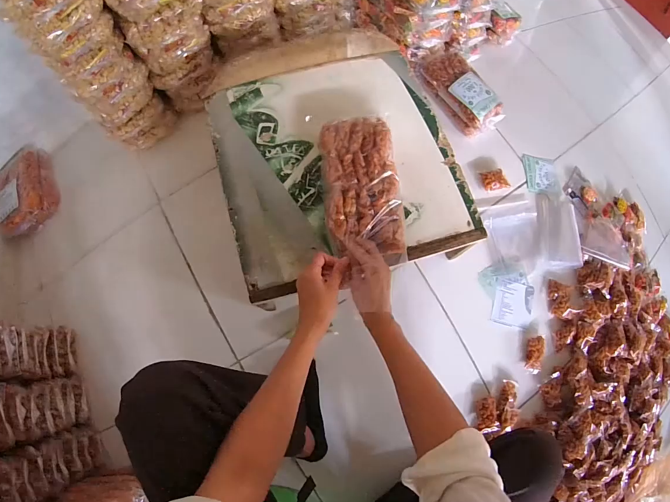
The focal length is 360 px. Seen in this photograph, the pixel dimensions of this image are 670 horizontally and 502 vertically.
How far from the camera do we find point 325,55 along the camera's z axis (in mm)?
595

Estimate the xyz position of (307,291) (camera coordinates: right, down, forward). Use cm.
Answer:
(-3.5, 5.2, 46.1)

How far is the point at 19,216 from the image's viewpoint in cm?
64.5

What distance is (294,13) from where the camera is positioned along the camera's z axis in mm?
714

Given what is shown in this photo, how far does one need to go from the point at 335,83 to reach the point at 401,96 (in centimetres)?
12.0

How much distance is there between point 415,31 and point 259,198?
528 millimetres

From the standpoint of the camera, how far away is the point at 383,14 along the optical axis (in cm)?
68.6

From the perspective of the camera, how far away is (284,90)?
0.59 meters

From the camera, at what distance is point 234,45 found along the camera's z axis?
0.70 metres

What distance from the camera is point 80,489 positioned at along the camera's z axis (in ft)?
1.35

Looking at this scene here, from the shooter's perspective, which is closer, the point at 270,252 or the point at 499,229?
the point at 270,252

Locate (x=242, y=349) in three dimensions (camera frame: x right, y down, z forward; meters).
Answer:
(-0.177, 0.192, 0.660)

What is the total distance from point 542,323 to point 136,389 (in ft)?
2.49

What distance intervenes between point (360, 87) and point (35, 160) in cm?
84.4

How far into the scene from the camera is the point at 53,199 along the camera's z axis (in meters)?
0.71

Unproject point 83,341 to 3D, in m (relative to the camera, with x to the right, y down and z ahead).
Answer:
(-0.560, 0.202, 0.643)

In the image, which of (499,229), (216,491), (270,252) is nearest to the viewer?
(216,491)

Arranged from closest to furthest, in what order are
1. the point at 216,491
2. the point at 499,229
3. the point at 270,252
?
the point at 216,491
the point at 270,252
the point at 499,229

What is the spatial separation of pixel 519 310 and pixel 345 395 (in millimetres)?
408

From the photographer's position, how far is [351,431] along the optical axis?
619 mm

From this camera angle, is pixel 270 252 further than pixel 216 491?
Yes

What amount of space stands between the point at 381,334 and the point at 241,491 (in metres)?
0.26
